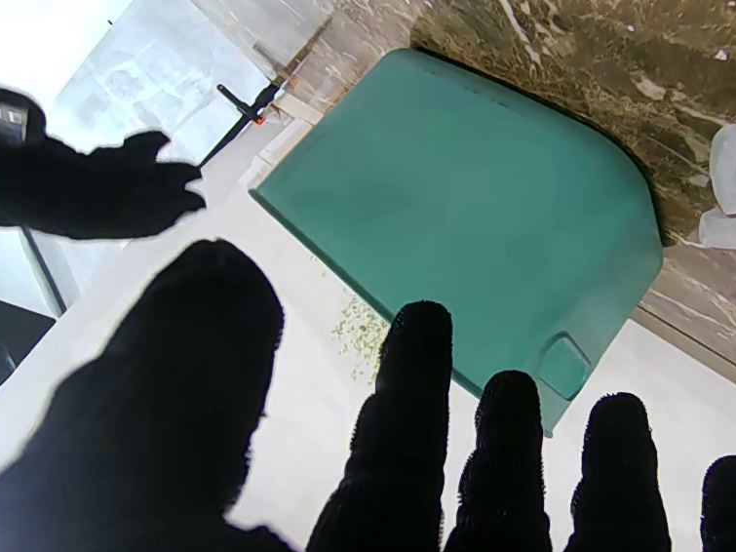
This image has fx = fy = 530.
From the look of it, point (x=391, y=181) is 31.0 cm from the camera.
From the look of it, point (x=472, y=167) is 28.6 cm from the camera.
From the look of it, point (x=316, y=286) is 84.4 cm from the camera.
From the look of it, point (x=103, y=164) is 31.6 cm from the camera.
From the look of it, point (x=95, y=59) is 292.3 cm from the camera.
From the look of it, point (x=334, y=374) is 75.8 cm from the camera.
